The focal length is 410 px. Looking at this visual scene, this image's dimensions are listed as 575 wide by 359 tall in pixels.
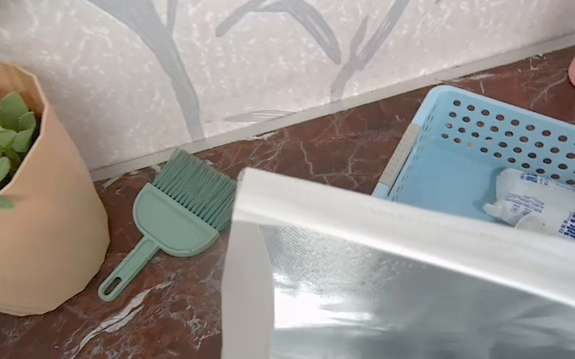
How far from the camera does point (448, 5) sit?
0.553 m

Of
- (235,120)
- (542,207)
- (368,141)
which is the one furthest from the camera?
(235,120)

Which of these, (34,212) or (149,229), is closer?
(34,212)

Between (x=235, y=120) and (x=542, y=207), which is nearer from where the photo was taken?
(x=542, y=207)

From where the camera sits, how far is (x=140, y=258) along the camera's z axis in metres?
0.455

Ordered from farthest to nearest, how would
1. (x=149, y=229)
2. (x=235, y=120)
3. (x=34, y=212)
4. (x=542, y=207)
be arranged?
(x=235, y=120) → (x=149, y=229) → (x=542, y=207) → (x=34, y=212)

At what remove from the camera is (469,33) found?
0.596 m

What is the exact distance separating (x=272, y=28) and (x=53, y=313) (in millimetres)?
395

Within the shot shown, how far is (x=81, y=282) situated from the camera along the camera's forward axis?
42.7 cm

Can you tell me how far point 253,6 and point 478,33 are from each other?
1.082 ft

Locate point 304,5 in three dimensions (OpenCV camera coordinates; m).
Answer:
(0.018, -0.188, 0.491)

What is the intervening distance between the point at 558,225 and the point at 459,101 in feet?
0.504

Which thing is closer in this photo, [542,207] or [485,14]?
[542,207]

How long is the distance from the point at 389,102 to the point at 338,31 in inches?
4.53

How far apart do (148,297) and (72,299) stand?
0.089 metres

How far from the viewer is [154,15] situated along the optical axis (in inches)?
17.40

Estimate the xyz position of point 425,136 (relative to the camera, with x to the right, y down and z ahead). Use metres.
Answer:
(0.163, -0.046, 0.504)

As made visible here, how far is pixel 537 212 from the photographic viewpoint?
1.412ft

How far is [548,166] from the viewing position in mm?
465

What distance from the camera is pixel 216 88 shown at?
534mm

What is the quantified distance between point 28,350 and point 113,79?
0.297 meters

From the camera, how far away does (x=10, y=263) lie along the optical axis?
331mm

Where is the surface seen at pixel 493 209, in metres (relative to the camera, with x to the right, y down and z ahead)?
(0.220, 0.031, 0.453)
